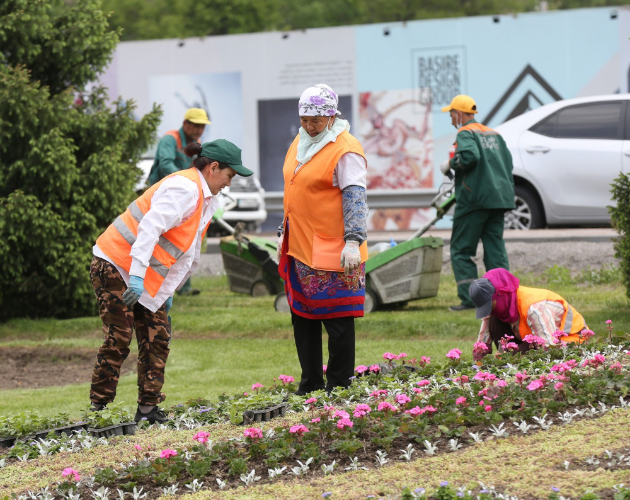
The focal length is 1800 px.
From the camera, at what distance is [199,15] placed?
223 feet

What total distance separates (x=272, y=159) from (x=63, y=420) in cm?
2672

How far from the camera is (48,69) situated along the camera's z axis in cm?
2091

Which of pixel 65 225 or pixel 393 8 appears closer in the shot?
pixel 65 225

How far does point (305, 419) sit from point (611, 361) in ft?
7.88

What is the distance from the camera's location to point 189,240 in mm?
10148

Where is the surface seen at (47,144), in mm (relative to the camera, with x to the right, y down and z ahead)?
(-2834, -1118, 19031)

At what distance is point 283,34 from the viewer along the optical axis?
3575 cm

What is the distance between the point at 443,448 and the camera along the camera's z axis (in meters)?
8.03

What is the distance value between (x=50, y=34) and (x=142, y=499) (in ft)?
43.6

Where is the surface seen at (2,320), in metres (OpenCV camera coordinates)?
(-3.53, 0.80, 20.25)

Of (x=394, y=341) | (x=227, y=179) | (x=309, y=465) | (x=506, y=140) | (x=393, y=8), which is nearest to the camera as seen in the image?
(x=309, y=465)

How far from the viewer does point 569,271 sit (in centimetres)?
2156

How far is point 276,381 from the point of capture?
13.1m

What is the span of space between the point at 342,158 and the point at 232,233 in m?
10.1

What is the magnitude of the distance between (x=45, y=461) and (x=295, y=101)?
1079 inches

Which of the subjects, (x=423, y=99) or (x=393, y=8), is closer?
(x=423, y=99)

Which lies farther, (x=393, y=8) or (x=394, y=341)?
(x=393, y=8)

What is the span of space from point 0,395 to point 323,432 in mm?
6154

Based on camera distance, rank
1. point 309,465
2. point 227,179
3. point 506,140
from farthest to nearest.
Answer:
1. point 506,140
2. point 227,179
3. point 309,465

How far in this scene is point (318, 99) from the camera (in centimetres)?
1032

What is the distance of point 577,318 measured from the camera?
12.4 metres

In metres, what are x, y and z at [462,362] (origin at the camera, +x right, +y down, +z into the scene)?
(0.93, 0.71, 11.34)
